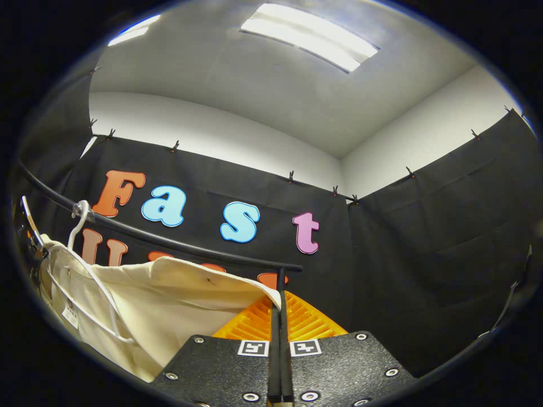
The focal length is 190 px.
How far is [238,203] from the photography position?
1.022 meters

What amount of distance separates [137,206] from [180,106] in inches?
60.06

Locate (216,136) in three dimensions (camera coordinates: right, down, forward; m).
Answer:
(-0.596, -0.821, 1.769)

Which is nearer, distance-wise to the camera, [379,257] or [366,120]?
[379,257]

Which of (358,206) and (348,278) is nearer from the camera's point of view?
(348,278)

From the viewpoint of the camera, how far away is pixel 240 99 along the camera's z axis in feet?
5.957

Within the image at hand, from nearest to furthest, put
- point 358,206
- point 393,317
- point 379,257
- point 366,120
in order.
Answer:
point 393,317, point 379,257, point 358,206, point 366,120

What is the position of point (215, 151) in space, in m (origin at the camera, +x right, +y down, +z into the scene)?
(-0.566, -0.590, 1.690)

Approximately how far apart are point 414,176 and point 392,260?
73.3 centimetres

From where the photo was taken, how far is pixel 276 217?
1.075 m

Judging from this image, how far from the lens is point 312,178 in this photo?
6.858 feet

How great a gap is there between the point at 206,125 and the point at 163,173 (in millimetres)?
1150

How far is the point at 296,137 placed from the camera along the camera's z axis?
7.561ft

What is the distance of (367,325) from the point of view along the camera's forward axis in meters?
0.824

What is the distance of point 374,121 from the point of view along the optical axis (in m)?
1.792

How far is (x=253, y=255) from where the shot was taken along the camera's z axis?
90.8cm

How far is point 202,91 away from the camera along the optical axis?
1686 mm

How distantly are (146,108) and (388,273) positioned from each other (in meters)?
2.716

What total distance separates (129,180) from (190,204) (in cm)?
42.2

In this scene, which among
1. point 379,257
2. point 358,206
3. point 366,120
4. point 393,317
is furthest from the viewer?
point 366,120

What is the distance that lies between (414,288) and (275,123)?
240.6 centimetres

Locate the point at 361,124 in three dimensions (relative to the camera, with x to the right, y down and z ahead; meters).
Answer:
(1.131, -1.144, 1.887)

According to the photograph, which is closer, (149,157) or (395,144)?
(149,157)
